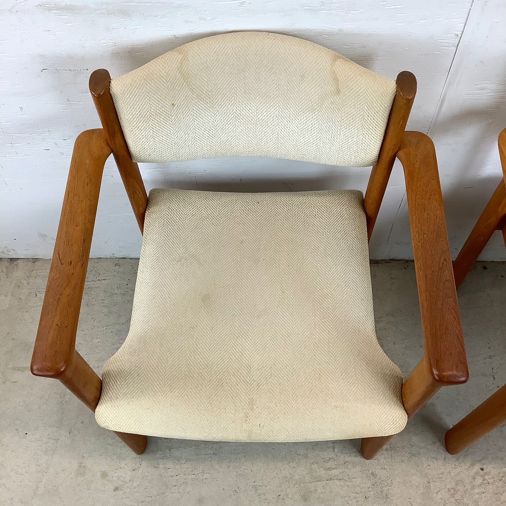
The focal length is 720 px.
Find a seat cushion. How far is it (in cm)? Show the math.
Position in the image: (252, 323)
Endpoints: (128, 333), (371, 313)
Size in pixels = √((371 − 128)² + (333 − 313)²) = 244 px
Physical size ≈ 39.9 cm
Depth = focal length × physical size / size in pixels = 720 × 39.9 / 244 = 117.7 cm
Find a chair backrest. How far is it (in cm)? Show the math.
Position in the image: (253, 102)
Endpoints: (113, 100), (391, 106)
Size in pixels = √((391 − 113)² + (106 − 100)²) = 278 px
Physical size ≈ 43.9 cm
Depth = focal length × physical size / size in pixels = 720 × 43.9 / 278 = 113.7 cm
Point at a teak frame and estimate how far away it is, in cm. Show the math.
Position in the image: (423, 236)
Endpoints: (55, 251), (447, 254)
Size in pixels = √((447 − 55)² + (254 − 251)²) = 392 px
Physical size ≈ 59.5 cm
Depth = focal length × physical size / size in pixels = 720 × 59.5 / 392 = 109.3 cm
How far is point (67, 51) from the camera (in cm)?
117.5
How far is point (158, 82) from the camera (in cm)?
112.2
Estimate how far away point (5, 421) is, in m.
1.521
